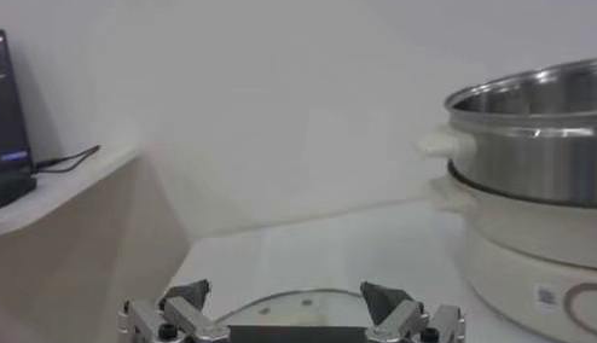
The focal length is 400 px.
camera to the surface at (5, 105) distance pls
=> Close to 68.4 cm.
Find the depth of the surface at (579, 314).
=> Estimated at 34.7 cm.
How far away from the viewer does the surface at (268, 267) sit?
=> 62.7 cm from the camera.
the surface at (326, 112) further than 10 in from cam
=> Yes
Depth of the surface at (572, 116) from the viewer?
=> Somewhere near 30.9 cm.
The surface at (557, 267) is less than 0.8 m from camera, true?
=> Yes
